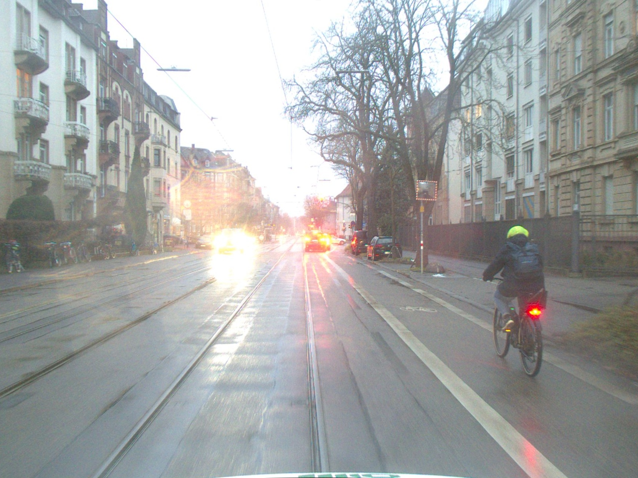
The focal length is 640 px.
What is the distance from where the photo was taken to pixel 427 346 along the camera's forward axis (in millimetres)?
8968

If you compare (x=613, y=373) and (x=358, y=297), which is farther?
(x=358, y=297)

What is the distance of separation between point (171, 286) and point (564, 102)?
88.9 feet

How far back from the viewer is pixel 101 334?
387 inches

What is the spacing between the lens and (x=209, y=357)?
26.7 feet

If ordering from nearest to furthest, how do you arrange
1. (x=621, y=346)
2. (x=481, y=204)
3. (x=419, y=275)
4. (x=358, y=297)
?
(x=621, y=346) → (x=358, y=297) → (x=419, y=275) → (x=481, y=204)

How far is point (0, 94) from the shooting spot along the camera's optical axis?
118 ft

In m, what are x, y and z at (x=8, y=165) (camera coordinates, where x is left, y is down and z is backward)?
(17.78, -4.03, -36.73)

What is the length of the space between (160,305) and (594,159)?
2633 centimetres

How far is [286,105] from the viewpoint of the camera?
42.6 metres

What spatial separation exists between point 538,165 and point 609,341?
3432 centimetres

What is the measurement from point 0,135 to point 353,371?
3494 cm

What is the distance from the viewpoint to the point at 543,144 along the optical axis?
40.7 meters

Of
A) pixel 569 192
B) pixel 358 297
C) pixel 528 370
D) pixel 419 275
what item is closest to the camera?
pixel 528 370

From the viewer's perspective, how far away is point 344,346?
29.4 ft

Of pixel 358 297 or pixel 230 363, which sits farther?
pixel 358 297

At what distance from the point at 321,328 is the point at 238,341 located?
5.64 feet

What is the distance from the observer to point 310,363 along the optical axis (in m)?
7.86

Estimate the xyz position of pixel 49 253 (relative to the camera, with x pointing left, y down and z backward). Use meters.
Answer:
(11.84, 0.61, -28.20)

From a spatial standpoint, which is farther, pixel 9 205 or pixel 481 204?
pixel 481 204

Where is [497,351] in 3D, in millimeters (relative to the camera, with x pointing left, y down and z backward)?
(-2162, 1304, -7839)

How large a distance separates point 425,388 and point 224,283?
13.8 metres

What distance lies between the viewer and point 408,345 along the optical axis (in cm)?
907
